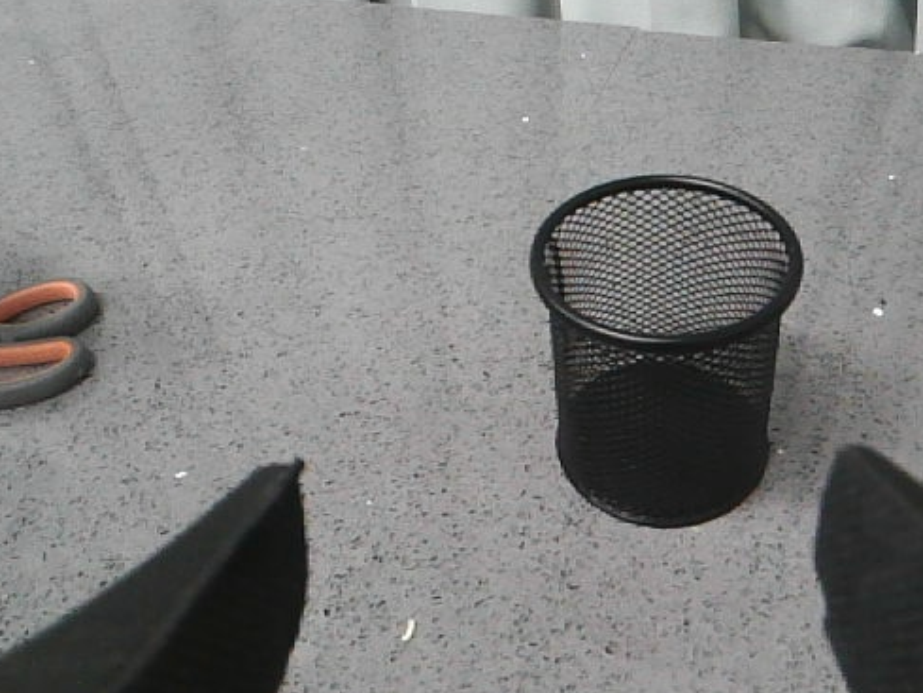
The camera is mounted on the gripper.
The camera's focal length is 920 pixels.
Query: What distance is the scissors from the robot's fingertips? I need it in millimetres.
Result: ~386 mm
